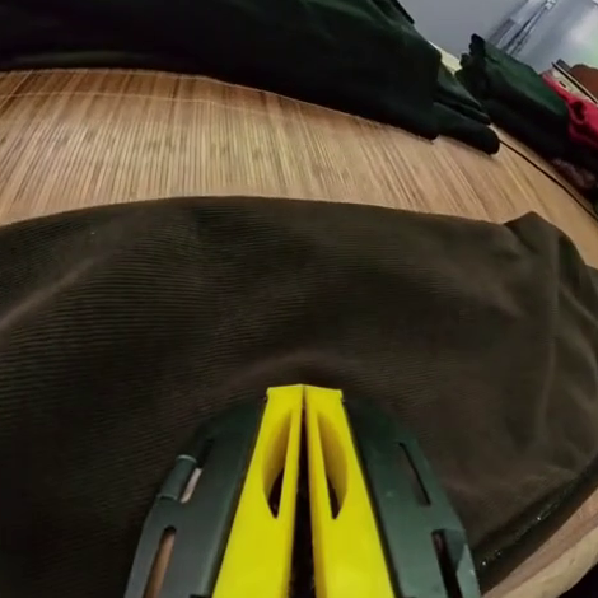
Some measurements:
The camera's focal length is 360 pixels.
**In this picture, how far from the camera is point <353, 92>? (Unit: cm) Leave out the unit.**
53.0

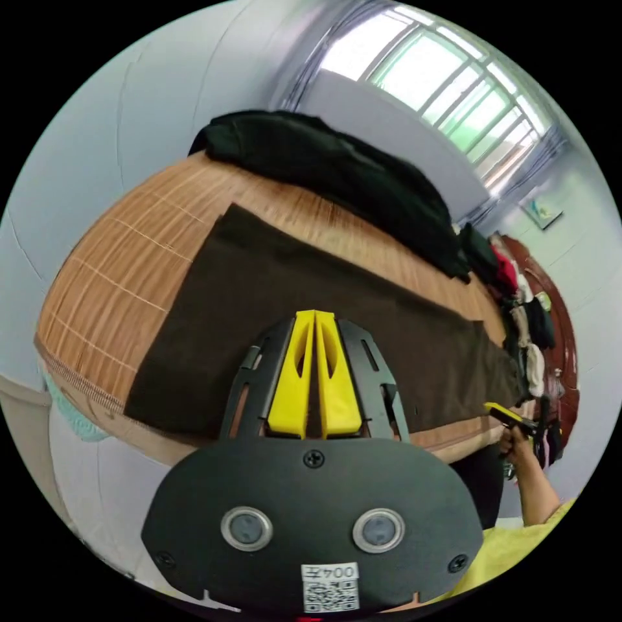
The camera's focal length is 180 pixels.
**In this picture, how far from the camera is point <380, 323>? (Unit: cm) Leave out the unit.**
33.6

